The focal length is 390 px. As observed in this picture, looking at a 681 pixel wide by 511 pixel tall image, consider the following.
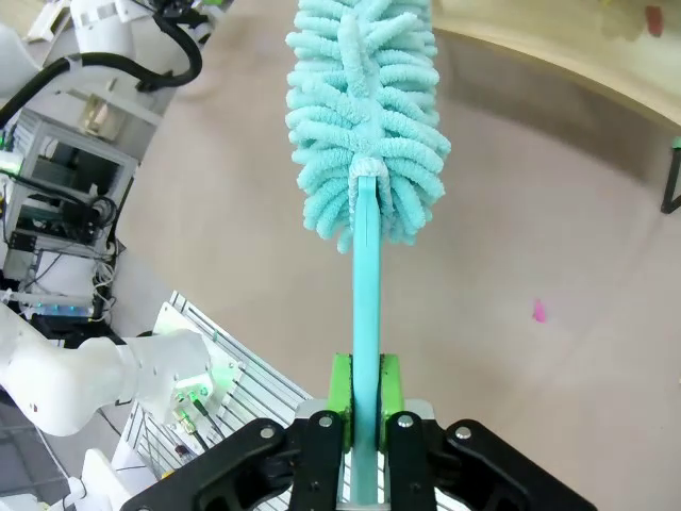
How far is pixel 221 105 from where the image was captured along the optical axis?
590mm

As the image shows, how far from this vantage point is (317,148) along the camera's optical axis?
0.14 metres

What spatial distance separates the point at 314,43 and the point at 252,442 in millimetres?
138

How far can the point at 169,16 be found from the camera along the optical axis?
1.318ft

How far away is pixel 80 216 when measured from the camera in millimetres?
1730

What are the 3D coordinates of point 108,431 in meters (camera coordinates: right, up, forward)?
(-1.292, -0.942, 1.738)

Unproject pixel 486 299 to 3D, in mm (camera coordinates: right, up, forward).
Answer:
(162, -39, 399)

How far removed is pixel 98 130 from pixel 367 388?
8.917 ft

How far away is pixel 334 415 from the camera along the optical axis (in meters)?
0.11

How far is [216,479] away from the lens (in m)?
0.08

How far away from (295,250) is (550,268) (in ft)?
1.03

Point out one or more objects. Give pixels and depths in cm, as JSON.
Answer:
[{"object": "duster", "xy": [362, 117], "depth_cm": 12.8}]

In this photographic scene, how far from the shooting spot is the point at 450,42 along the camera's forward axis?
0.44m

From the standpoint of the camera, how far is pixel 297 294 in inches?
19.36

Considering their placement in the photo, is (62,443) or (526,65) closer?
(526,65)

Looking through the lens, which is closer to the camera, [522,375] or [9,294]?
[522,375]

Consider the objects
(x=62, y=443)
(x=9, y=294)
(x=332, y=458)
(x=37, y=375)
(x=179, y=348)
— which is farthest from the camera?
(x=62, y=443)

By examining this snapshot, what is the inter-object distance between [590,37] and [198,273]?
0.58 meters
